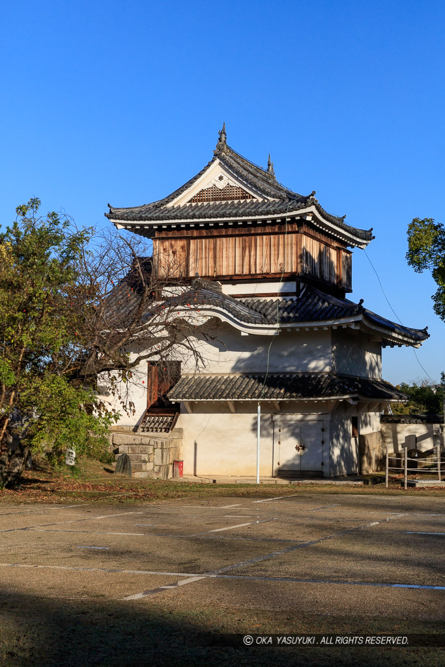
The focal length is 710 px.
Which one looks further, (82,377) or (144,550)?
(82,377)

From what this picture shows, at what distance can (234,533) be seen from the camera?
11.0m

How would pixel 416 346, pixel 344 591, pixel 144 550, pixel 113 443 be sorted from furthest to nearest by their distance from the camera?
pixel 416 346, pixel 113 443, pixel 144 550, pixel 344 591

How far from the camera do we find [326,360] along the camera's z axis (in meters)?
25.4

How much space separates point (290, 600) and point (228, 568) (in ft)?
5.48

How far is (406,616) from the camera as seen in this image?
5.97 m

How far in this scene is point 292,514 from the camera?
13.5 meters

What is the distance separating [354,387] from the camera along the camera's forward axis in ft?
82.9

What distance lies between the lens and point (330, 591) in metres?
6.92

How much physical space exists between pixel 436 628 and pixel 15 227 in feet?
48.5

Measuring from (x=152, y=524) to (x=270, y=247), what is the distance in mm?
17069

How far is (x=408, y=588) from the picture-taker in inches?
279

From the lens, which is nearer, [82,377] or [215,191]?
[82,377]

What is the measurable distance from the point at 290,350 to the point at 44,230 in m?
11.6

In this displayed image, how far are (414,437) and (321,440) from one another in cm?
585

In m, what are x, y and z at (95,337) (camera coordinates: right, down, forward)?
(-3.44, 0.10, 19.14)

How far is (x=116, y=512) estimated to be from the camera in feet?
45.4

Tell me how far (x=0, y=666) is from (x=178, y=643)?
1.26 m

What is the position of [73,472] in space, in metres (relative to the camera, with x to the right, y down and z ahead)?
(-3.48, 3.25, 16.56)

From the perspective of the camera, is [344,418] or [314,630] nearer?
[314,630]

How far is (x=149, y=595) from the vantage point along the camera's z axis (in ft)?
22.2

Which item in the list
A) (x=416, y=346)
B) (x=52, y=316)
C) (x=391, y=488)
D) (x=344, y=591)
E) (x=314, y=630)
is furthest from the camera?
(x=416, y=346)

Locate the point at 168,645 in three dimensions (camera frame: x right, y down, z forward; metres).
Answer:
(-0.40, 2.31, 5.23)
